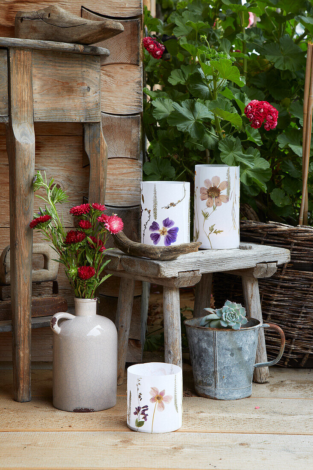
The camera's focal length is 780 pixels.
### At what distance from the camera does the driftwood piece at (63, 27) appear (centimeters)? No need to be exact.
approximately 175 cm

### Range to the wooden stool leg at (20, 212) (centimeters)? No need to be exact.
approximately 176 cm

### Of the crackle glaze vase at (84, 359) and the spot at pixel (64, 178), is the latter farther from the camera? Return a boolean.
true

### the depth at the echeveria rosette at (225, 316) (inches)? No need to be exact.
approximately 70 in

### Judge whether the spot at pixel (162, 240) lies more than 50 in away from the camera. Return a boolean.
true

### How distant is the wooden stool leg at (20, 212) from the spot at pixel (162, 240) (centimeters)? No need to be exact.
approximately 33 cm

